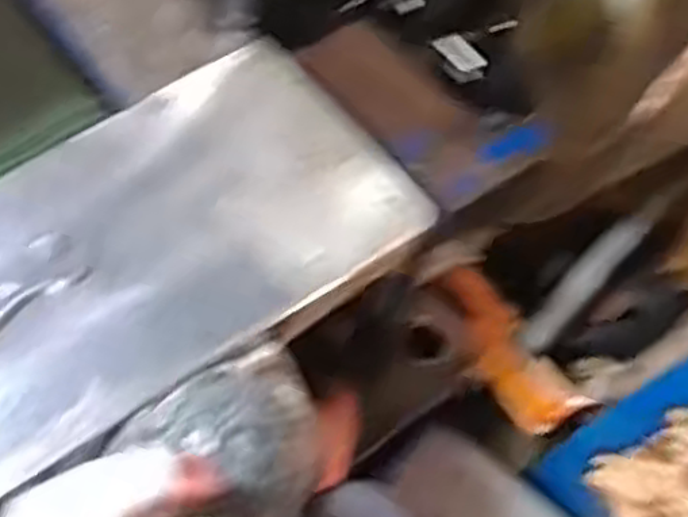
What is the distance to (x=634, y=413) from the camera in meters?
1.043

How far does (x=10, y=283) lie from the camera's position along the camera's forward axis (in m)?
0.630

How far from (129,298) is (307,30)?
340 millimetres

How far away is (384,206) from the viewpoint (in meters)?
0.713

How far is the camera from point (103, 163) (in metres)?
0.697

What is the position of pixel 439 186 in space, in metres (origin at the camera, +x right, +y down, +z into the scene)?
(0.076, -0.065, 0.826)

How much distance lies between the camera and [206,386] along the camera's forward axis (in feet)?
2.016

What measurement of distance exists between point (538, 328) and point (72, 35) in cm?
64.5

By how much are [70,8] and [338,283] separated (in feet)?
1.213

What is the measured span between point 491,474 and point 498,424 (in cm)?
26.4

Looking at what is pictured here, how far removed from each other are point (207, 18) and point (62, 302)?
313 millimetres

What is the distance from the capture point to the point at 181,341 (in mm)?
646

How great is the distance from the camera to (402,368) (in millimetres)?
1125

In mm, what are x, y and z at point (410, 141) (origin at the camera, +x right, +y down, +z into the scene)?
(53, -107, 842)

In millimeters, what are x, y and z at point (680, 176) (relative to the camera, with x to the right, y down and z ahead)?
(391, -104, 1225)

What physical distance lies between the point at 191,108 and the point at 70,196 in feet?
0.429

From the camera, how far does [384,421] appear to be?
1.139 m

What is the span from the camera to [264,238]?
696 millimetres
